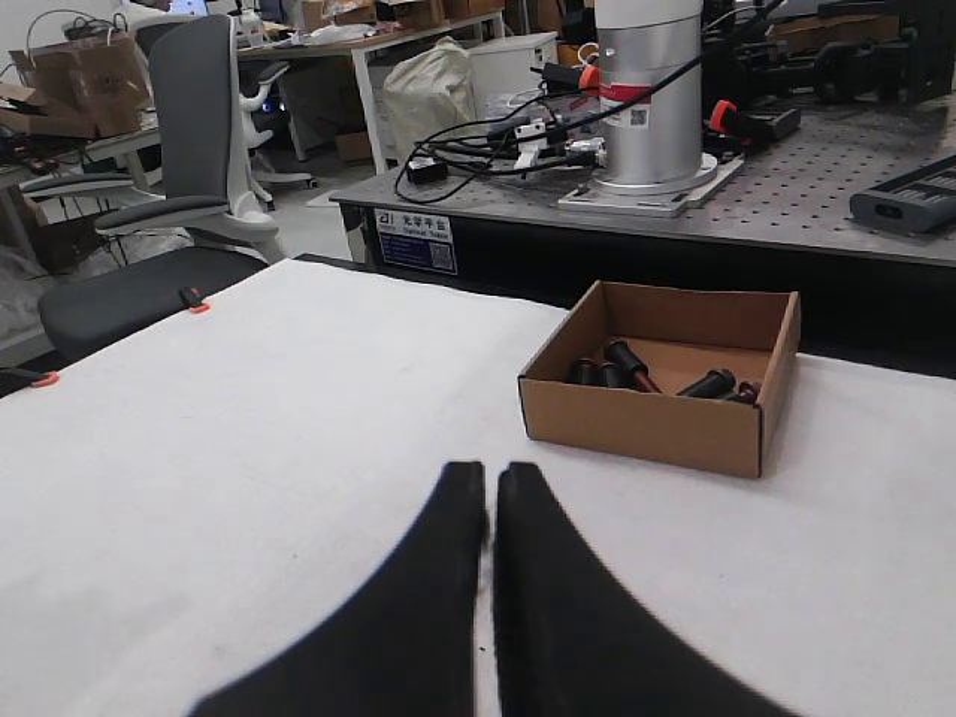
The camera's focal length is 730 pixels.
lens-to-box at (684, 335) distance: 56.8 cm
the box at (684, 335) width estimate: 15.9 cm
